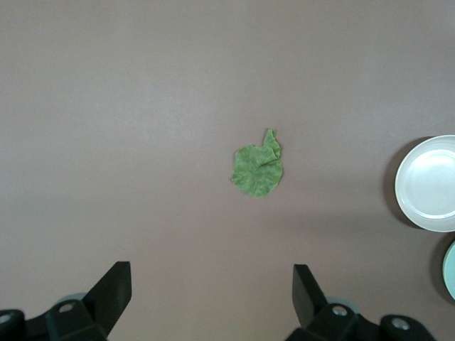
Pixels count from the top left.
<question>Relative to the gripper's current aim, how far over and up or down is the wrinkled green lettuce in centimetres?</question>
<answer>right: 7.1 cm / up: 3.8 cm</answer>
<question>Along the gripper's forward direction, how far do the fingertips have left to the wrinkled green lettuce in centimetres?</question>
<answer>43.6 cm</answer>
